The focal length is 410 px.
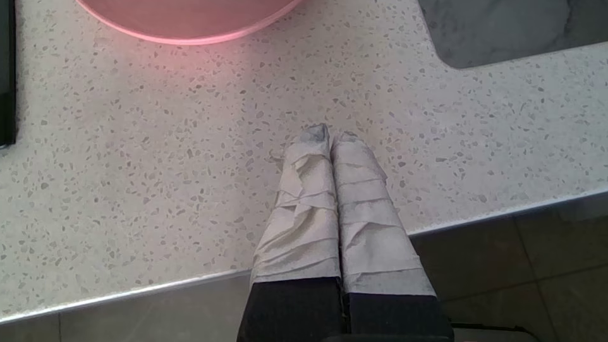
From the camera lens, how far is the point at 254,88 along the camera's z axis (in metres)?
0.284

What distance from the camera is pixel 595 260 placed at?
1.183 meters

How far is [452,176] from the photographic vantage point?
0.893ft

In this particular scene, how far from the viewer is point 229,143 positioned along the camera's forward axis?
0.897 feet

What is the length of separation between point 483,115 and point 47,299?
0.999 ft

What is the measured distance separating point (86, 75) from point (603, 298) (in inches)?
53.70

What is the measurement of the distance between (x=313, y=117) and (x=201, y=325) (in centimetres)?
100.6

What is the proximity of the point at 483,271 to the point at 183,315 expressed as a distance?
83.9 centimetres

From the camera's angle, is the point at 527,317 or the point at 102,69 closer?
the point at 102,69

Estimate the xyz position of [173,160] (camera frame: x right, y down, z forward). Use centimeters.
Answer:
(-8.7, -0.7, 26.9)

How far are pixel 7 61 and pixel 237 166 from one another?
18.3cm

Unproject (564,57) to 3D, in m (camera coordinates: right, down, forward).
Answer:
(0.186, -0.081, 0.297)

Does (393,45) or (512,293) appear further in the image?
(512,293)

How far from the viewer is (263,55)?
0.951ft

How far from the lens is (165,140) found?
0.272 meters

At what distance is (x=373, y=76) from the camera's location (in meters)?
0.288

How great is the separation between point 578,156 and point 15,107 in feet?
1.260

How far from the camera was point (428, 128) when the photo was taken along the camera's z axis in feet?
0.919

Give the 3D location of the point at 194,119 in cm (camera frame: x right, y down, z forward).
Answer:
(-7.4, -3.5, 27.7)

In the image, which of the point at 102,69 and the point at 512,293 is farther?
the point at 512,293

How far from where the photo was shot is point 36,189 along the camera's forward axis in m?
0.261
